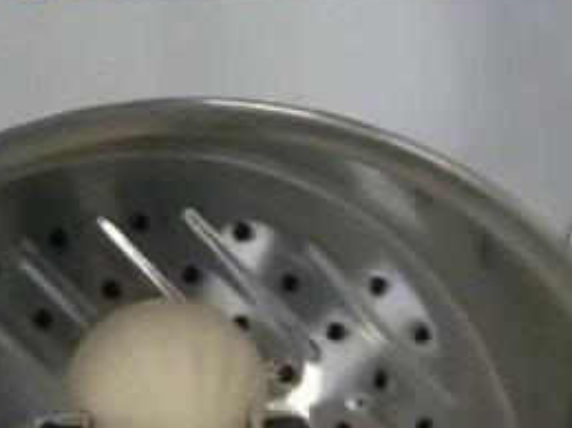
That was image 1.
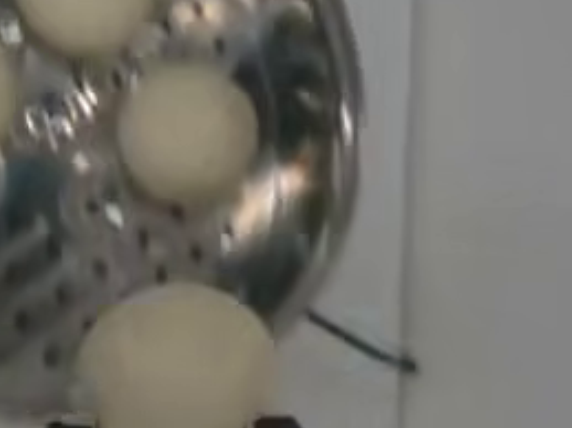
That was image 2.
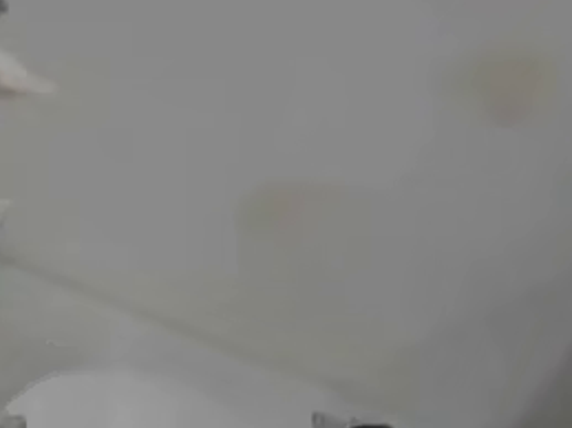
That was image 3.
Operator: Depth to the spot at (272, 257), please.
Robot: 72.8 cm
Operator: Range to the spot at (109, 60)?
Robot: 68.8 cm
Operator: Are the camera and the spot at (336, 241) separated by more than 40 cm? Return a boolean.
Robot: True
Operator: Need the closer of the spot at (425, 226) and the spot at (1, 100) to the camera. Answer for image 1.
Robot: The spot at (425, 226)
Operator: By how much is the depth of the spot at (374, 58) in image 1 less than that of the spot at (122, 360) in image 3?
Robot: 11.7 cm
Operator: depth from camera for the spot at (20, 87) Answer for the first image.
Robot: 37.0 cm
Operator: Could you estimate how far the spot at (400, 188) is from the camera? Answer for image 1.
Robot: 23.6 cm
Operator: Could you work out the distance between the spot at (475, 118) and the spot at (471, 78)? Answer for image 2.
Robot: 3.5 cm
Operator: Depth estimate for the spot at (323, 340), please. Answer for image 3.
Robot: 74.2 cm
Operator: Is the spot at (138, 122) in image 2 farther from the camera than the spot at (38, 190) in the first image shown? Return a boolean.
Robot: True
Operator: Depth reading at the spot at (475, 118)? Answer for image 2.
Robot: 68.0 cm
